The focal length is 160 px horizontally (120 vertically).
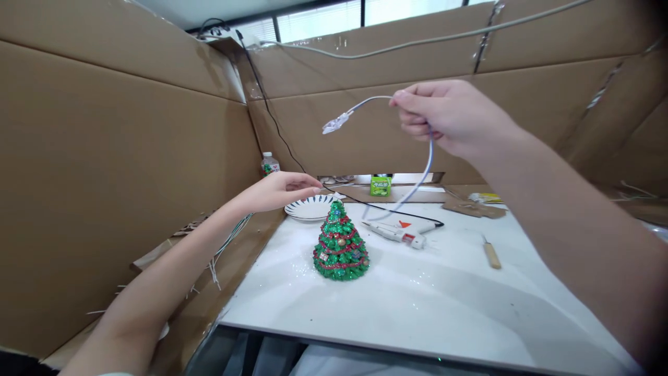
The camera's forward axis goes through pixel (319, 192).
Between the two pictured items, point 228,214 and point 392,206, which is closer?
point 228,214

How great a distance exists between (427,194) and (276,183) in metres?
0.548

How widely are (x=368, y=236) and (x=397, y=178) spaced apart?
433mm

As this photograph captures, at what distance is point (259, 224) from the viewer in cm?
44.9

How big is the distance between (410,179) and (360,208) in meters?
0.345

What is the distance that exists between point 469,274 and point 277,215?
1.438 ft

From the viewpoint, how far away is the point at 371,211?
473mm

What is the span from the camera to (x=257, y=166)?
2.117 ft

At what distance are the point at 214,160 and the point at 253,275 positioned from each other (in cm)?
41.2

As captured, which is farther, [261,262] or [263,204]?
[261,262]

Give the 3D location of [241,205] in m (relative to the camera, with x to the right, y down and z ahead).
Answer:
(-0.096, 0.022, 0.203)

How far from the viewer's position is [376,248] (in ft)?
1.103

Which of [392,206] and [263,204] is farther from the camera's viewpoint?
[392,206]

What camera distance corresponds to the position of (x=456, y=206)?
18.20 inches

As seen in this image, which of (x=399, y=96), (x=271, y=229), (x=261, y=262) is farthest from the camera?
(x=271, y=229)

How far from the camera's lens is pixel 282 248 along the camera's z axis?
0.360m

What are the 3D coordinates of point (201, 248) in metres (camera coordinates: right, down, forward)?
(-0.146, 0.093, 0.203)

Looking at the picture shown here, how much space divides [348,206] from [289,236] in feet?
0.718

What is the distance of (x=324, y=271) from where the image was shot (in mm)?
276

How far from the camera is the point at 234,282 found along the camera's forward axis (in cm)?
28.0

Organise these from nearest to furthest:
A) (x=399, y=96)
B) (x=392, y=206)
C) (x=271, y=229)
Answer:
(x=399, y=96) → (x=271, y=229) → (x=392, y=206)

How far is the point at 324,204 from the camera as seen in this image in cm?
55.7

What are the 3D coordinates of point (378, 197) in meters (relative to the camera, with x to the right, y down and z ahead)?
(0.208, 0.027, 0.578)
